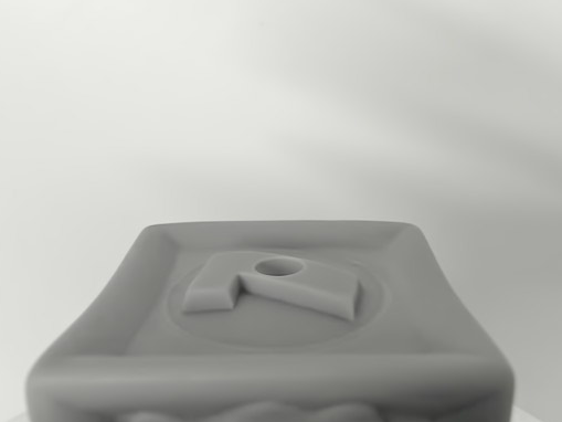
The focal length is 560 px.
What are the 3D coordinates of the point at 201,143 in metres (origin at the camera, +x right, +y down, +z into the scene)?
(-0.035, -0.030, 0.250)

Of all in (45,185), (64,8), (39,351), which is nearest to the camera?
(64,8)

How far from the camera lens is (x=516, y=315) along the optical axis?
26.9 centimetres

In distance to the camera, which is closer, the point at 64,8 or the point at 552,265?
the point at 64,8

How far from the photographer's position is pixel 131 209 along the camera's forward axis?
0.259 metres

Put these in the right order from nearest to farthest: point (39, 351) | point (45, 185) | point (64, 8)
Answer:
point (64, 8)
point (45, 185)
point (39, 351)

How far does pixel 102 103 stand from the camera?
24.6 centimetres

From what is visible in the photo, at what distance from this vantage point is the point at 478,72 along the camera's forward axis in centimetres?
23.9

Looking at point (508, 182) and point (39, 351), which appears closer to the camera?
point (508, 182)

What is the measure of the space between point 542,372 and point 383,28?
0.606ft

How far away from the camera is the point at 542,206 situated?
25.4 cm

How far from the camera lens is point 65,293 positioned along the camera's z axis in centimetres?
27.1

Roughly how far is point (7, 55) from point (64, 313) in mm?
120

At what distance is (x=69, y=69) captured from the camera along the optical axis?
24.2 centimetres

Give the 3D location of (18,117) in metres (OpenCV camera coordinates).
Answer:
(-0.115, -0.041, 0.248)

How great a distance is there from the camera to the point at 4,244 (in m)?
0.265

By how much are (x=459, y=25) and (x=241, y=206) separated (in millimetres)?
122

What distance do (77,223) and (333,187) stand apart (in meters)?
0.119

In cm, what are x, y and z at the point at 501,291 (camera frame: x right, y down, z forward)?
(10.5, 3.8, 26.6)

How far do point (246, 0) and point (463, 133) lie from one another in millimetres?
109

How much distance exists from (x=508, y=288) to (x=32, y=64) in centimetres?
23.7

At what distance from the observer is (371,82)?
0.790 ft

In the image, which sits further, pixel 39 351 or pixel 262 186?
pixel 39 351
